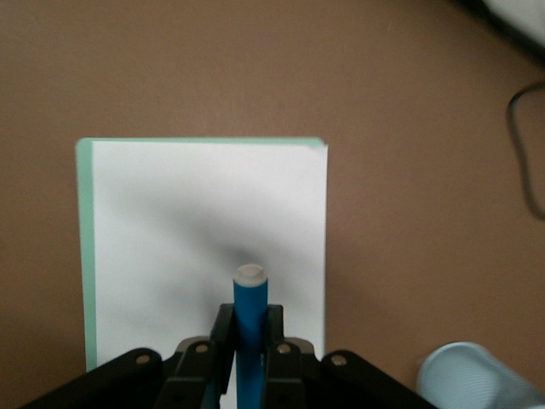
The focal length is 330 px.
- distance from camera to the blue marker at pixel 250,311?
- Looks like 147 millimeters.
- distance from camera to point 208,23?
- Looks like 292 millimeters.
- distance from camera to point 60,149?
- Looks like 288 millimeters.
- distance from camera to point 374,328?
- Looks like 321 millimeters.
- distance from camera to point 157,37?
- Looks like 289 millimeters.
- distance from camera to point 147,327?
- Looks like 302 millimeters.
